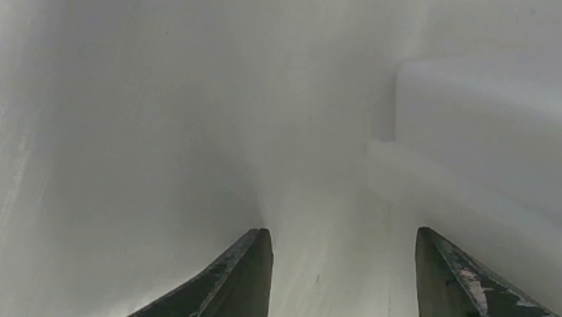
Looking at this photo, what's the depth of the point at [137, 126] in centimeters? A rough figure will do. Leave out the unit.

13

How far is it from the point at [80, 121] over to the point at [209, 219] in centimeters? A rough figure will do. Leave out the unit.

4

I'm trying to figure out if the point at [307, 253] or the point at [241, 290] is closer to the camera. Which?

point at [241, 290]

